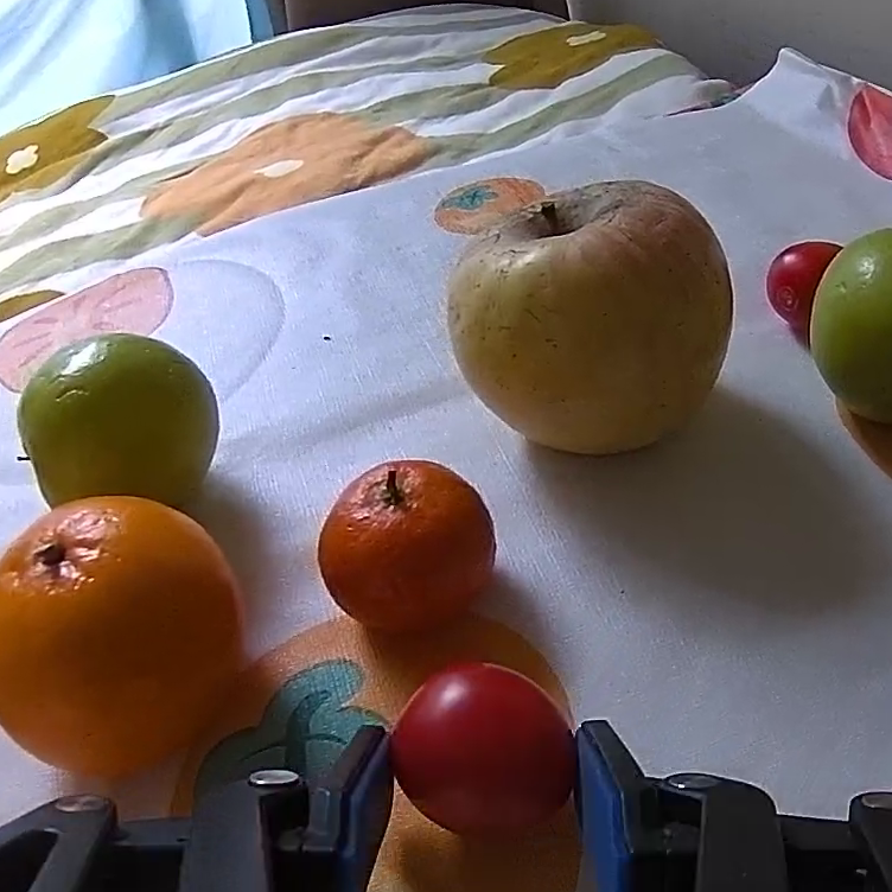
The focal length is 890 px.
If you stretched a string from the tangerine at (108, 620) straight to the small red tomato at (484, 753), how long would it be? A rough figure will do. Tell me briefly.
Estimated: 8 cm.
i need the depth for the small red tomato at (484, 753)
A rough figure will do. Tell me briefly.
Around 14 cm.
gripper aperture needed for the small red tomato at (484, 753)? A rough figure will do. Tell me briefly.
Somewhere near 3 cm.
